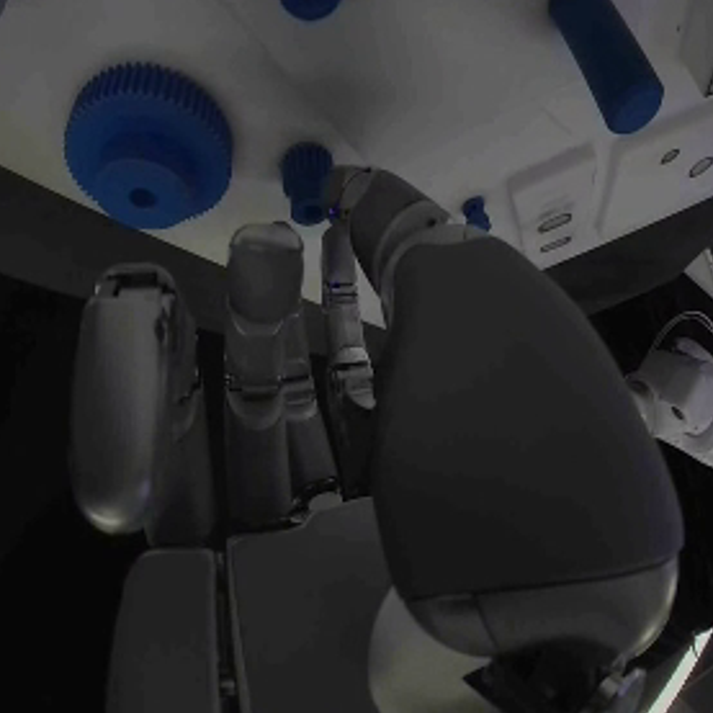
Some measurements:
1. Which is farther out, the blue gear at (155, 137) or the longer cylinder at (603, 52)?
the blue gear
2. Work out whether the spot at (150, 243) or the spot at (338, 47) is the more distant one.
the spot at (150, 243)
3. Is the spot at (616, 168) less than 6 centimeters away from where the picture was taken?
nope
4. Which one is closer to the lens, the spot at (238, 150) or the spot at (477, 160), in this image?
the spot at (238, 150)
5. Distance from the blue gear at (155, 137) to the longer cylinder at (603, 52), in centimeters? Round it.
13 centimeters
